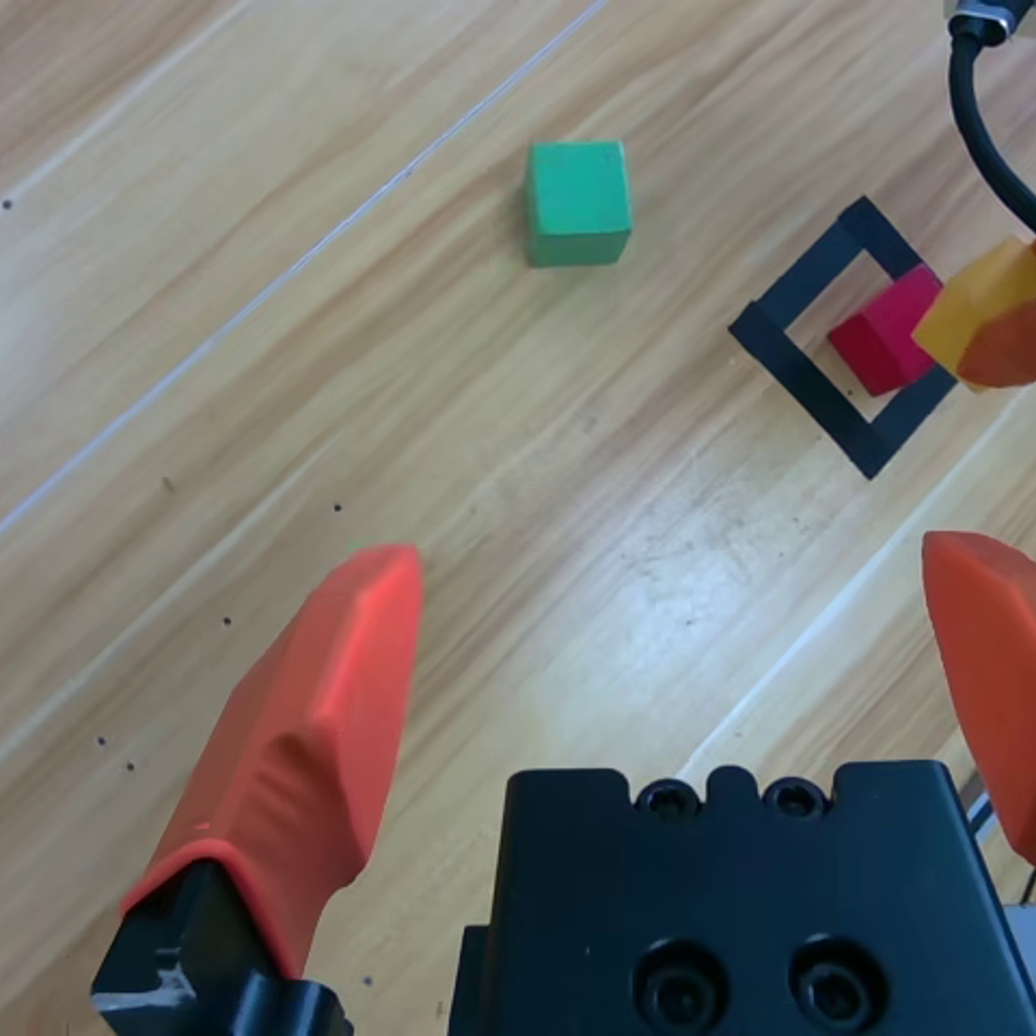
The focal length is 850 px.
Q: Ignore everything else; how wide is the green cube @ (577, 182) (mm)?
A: Approximately 43 millimeters
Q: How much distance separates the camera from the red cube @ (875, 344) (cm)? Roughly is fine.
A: Approximately 39 centimeters
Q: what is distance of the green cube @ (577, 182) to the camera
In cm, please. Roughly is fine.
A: Approximately 36 centimeters
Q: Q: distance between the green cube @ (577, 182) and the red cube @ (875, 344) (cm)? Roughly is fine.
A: Approximately 15 centimeters
